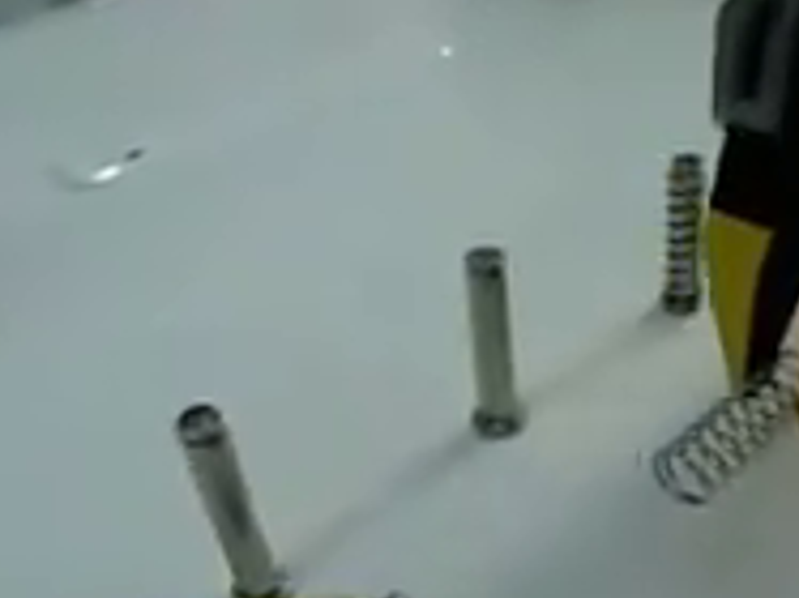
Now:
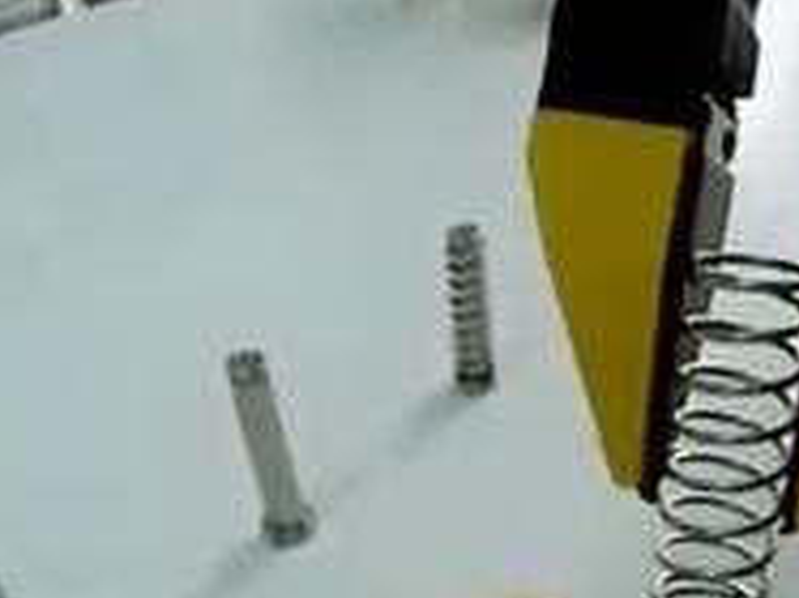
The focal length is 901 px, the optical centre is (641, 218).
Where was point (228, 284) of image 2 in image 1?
[435, 204]
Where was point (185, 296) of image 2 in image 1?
[393, 213]
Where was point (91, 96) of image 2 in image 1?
[285, 30]
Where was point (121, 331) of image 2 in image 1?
[329, 240]
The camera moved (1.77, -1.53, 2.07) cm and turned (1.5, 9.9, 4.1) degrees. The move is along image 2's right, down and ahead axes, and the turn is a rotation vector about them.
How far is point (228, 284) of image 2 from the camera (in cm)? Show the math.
Match in image 1: (435, 204)
Lens distortion: too large to triangulate
Depth by eye ≈ 36.4 cm
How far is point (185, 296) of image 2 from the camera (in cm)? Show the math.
Match in image 1: (393, 213)
Lens distortion: too large to triangulate
Depth by eye ≈ 35.2 cm
